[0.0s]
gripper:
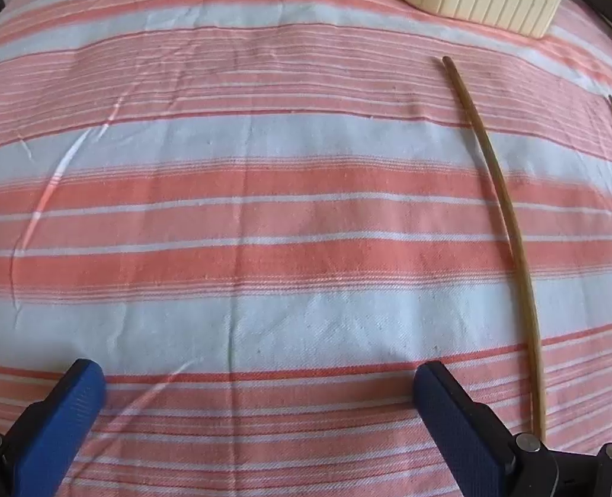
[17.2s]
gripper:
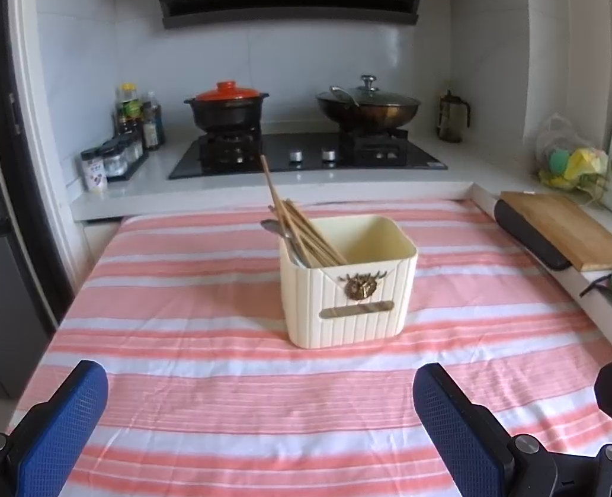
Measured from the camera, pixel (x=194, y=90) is 1205 mm away.
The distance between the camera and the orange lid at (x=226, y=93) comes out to 959 mm.
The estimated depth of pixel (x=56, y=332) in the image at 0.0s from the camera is 100 mm.
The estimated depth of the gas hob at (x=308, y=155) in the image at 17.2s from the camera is 1023 mm.
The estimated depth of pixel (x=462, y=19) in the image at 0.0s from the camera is 230 mm.
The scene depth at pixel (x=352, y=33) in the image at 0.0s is 191 mm.
